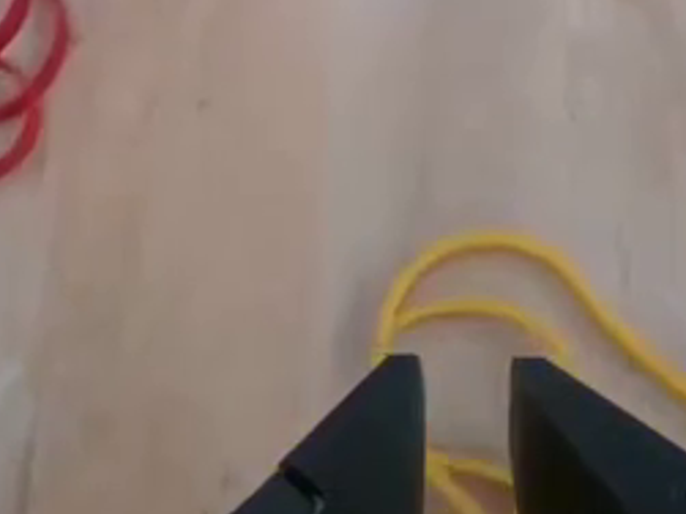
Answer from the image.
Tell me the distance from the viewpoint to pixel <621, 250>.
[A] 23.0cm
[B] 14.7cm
[B] 14.7cm
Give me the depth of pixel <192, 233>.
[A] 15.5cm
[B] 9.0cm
[A] 15.5cm
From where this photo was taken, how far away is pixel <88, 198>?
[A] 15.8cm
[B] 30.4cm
[A] 15.8cm
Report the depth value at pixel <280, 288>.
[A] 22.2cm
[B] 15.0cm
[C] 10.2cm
[B] 15.0cm
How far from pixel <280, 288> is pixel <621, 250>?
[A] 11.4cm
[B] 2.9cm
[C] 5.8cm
[C] 5.8cm
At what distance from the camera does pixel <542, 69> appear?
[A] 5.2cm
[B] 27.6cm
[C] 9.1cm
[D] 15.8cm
[D] 15.8cm
